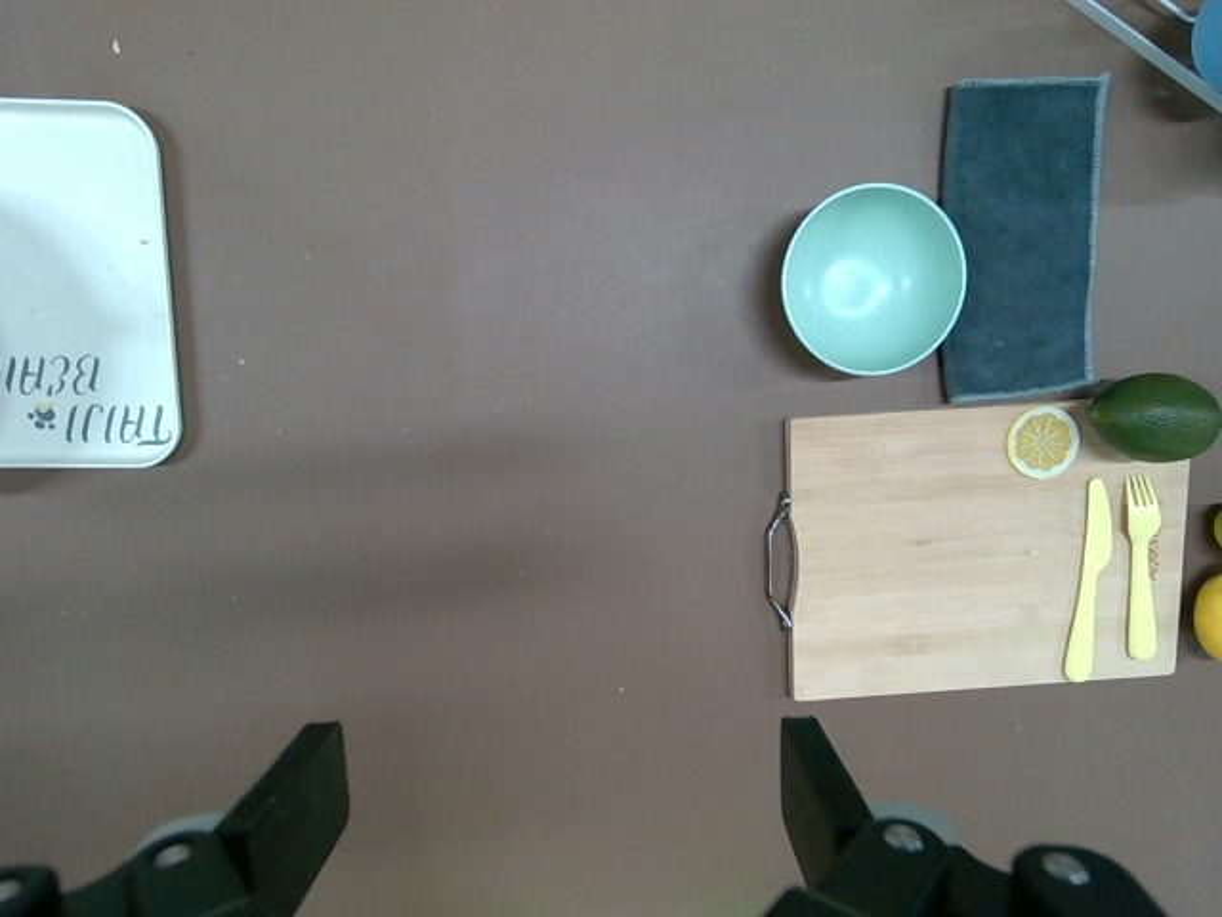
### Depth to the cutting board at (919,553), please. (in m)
about 0.593 m

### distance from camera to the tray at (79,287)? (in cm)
about 55.0 cm

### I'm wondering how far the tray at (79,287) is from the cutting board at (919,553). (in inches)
about 26.8 in

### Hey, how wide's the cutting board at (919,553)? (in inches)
about 12.7 in

